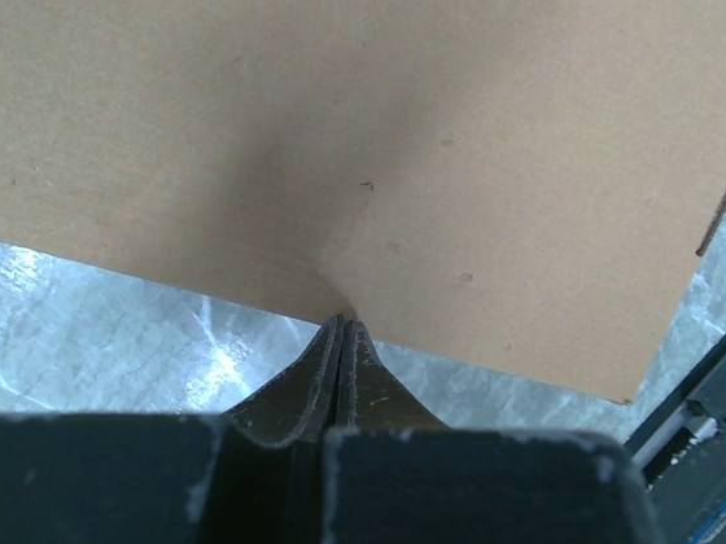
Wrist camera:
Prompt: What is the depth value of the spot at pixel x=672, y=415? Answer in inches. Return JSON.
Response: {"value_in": 11.5}

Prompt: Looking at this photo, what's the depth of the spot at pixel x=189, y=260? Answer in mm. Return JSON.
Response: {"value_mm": 137}

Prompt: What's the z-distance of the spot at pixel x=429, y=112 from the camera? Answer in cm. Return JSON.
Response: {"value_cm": 14.3}

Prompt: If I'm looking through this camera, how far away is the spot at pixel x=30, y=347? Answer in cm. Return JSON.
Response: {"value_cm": 18.5}

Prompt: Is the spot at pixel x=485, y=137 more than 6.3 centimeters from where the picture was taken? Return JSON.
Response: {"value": true}

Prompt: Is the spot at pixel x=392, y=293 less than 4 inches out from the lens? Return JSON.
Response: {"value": false}

